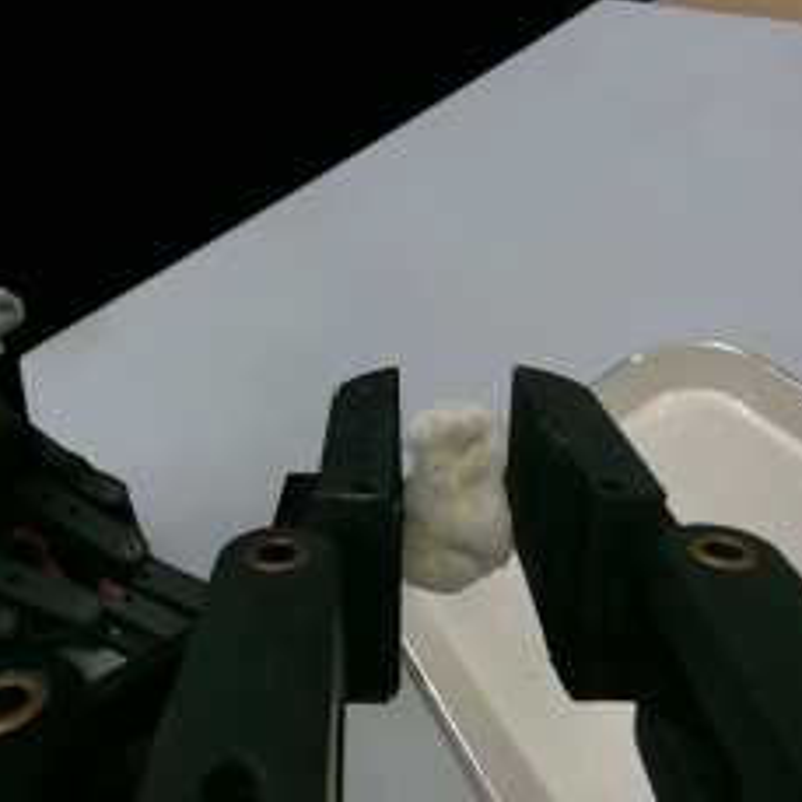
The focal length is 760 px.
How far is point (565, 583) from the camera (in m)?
0.08
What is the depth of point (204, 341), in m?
0.45
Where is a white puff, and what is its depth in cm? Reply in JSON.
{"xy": [457, 513], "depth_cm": 8.8}
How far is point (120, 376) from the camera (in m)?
0.46
